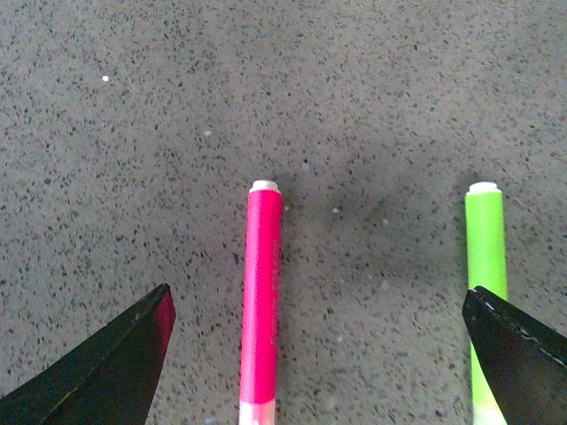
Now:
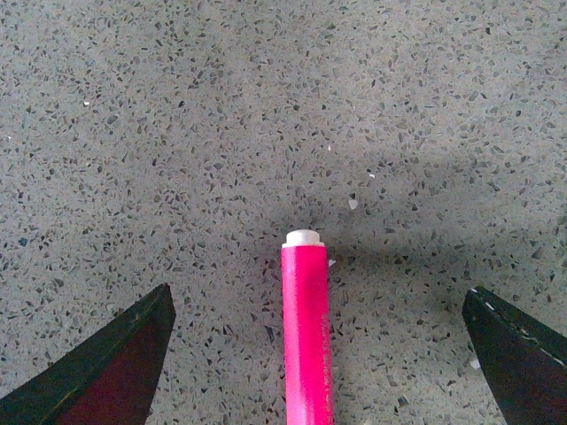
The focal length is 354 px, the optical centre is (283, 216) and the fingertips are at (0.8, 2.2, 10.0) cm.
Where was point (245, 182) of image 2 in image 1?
[226, 146]
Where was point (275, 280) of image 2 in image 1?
[242, 219]
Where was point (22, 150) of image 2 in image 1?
[51, 111]
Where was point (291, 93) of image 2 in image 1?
[265, 82]
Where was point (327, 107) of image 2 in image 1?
[292, 94]
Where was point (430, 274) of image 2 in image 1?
[357, 221]
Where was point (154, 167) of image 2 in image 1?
[156, 131]
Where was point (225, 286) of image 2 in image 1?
[204, 221]
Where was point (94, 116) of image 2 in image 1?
[110, 89]
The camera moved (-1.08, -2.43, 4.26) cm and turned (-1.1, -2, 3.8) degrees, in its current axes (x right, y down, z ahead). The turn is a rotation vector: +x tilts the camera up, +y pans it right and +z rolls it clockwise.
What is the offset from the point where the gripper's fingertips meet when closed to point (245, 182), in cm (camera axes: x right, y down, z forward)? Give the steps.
Match in image 1: (226, 146)
Lens distortion: small
Without the rotation = (226, 146) rotated by (1.1, 2, -3.8) degrees = (234, 143)
Disparity in y = 143 - 182 = -39 px
Pixels from centre = 143 - 216 = -73 px
Depth = (focal length * move down - pixels from centre * move ahead) / disparity = (354 * (-2.43) - (-73) * 4.26) / (-39) = (-860.22 - (-310.98)) / (-39) = -549.24 / (-39) = 14.1 cm
Right of the camera = (x - centre x) * depth / focal length = (245 - 283) * 14.1 / 354 = -1.5 cm
Down from the camera = (y - centre y) * depth / focal length = (182 - 216) * 14.1 / 354 = -1.4 cm
Offset = (right, down, depth) - fingertips = (-1.5, -1.4, 14.1) - (0.8, 2.2, 10.0) = (-2.3, -3.6, 4.1) cm
Is that point where the fingertips would close? no
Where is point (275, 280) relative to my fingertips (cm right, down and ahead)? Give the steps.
Match in image 1: (242, 219)
Lens distortion: small
Without the rotation = (242, 219) rotated by (1.1, 2, -3.8) degrees = (255, 215)
Disparity in y = 215 - 280 = -65 px
Pixels from centre = 215 - 216 = -1 px
Depth = (focal length * move down - pixels from centre * move ahead) / disparity = (354 * (-2.43) - (-1) * 4.26) / (-65) = (-860.22 - (-4.26)) / (-65) = -855.96 / (-65) = 13.2 cm
Right of the camera = (x - centre x) * depth / focal length = (275 - 283) * 13.2 / 354 = -0.3 cm
Down from the camera = (y - centre y) * depth / focal length = (280 - 216) * 13.2 / 354 = 2.4 cm
Offset = (right, down, depth) - fingertips = (-0.3, 2.4, 13.2) - (0.8, 2.2, 10.0) = (-1.1, 0.2, 3.2) cm
Is that point where the fingertips would close? no
